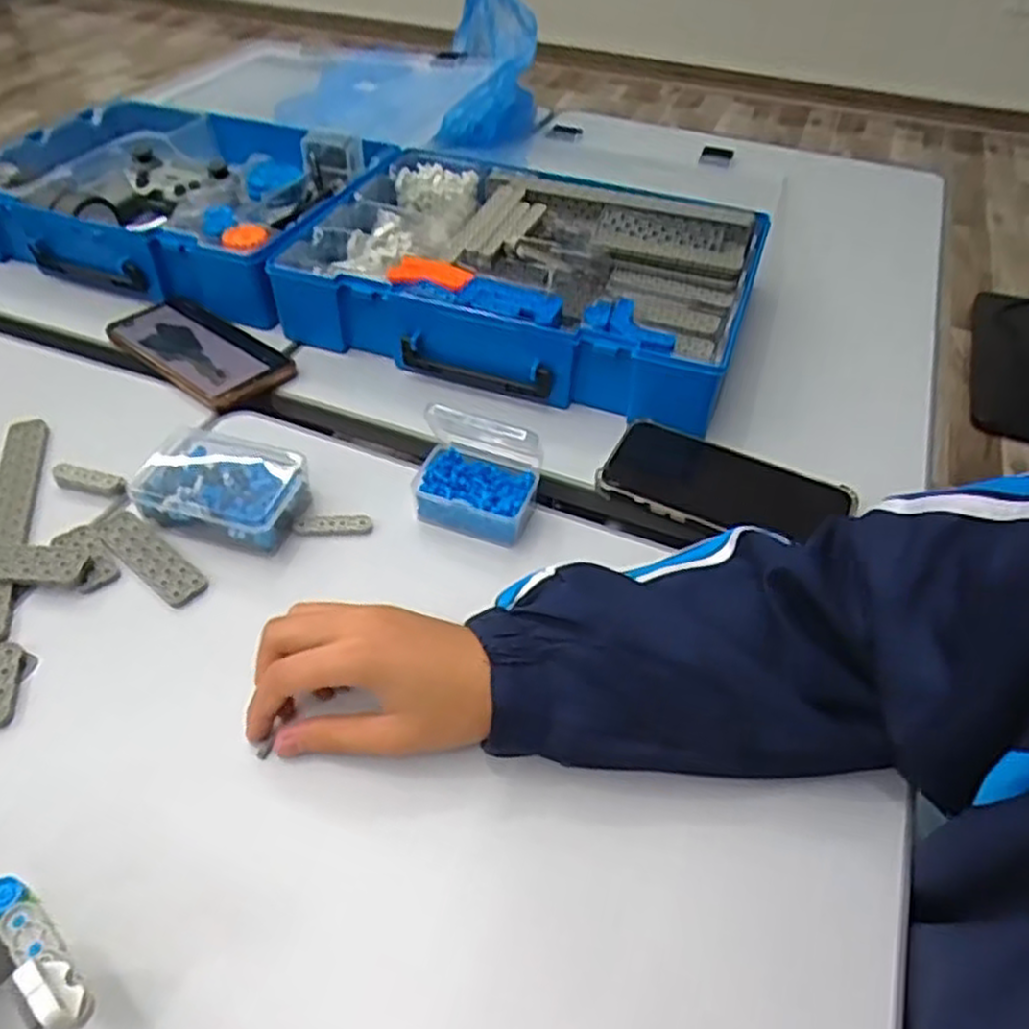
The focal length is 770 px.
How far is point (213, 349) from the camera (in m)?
0.611
